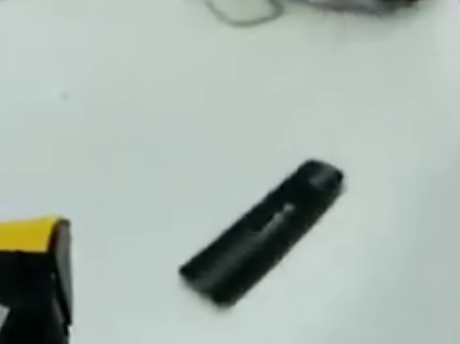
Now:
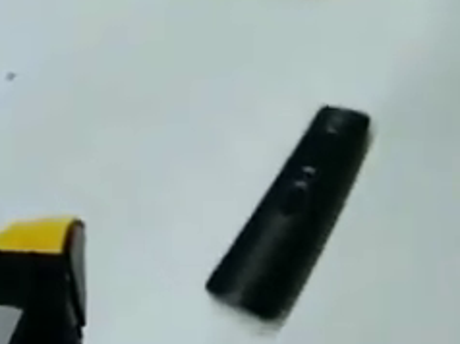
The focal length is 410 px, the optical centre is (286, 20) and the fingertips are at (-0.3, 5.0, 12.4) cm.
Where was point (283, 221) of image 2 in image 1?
[253, 237]
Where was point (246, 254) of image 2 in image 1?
[217, 253]
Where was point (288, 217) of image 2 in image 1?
[258, 235]
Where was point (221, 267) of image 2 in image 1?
[196, 259]
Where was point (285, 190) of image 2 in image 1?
[260, 215]
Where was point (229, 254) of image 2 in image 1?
[204, 251]
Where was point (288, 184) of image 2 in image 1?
[264, 212]
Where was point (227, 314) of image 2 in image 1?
[192, 295]
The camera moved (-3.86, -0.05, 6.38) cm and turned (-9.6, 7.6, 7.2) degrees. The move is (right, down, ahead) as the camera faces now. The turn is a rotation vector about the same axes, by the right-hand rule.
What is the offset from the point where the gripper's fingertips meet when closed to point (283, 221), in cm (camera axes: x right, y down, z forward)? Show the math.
Match in image 1: (253, 237)
Lens distortion: significant, but it mostly cancels in the depth
Corrected for the turn = (253, 237) rotated by (9.6, -7.6, -7.2) degrees = (224, 164)
Parallax in x = 224 - 283 = -59 px
Pixels from centre = 224 - 286 = -62 px
Depth = (focal length · move right - pixels from centre · move ahead) / parallax = (410 · (-3.86) - (-62) · 6.38) / (-59) = (-1582.6 - (-395.56)) / (-59) = -1187.04 / (-59) = 20.1 cm
Right of the camera ≈ -0.2 cm
Down from the camera ≈ 10.8 cm
From the fingertips = (right, down, depth) - fingertips = (-0.2, 10.8, 20.1) - (-0.3, 5.0, 12.4) = (0.1, 5.8, 7.7) cm
If I closed now, would that point be between the fingertips? no
